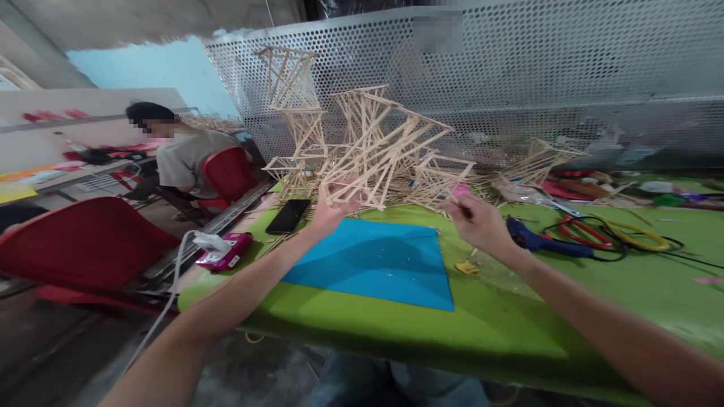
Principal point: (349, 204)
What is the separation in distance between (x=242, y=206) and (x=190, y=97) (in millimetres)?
2187

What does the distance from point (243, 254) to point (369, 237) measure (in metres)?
0.279

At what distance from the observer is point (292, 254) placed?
0.305 meters

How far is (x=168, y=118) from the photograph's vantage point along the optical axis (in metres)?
1.135

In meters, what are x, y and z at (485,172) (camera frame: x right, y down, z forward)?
(0.489, -0.152, 0.640)

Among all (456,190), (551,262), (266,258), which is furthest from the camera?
(456,190)

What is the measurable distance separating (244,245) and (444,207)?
1.388ft

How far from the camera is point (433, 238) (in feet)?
1.282

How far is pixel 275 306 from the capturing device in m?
0.288

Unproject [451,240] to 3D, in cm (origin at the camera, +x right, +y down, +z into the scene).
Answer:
(22.2, 10.7, 38.9)

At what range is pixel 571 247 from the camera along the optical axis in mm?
336

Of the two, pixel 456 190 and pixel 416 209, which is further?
pixel 456 190

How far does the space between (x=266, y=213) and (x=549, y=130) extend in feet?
3.378

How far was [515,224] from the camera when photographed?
38.8 cm

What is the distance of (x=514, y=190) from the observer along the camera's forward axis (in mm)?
524

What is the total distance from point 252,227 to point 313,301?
0.295 metres

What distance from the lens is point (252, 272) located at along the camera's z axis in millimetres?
274

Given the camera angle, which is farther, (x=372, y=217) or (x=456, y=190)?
(x=456, y=190)

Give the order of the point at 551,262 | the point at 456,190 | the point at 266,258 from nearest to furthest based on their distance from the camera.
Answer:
the point at 266,258
the point at 551,262
the point at 456,190

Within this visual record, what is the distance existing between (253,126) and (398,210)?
0.611m

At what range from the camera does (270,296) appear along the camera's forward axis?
301mm

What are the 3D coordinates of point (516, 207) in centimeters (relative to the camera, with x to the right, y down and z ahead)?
(44.2, 1.1, 47.1)

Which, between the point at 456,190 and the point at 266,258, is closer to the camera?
the point at 266,258
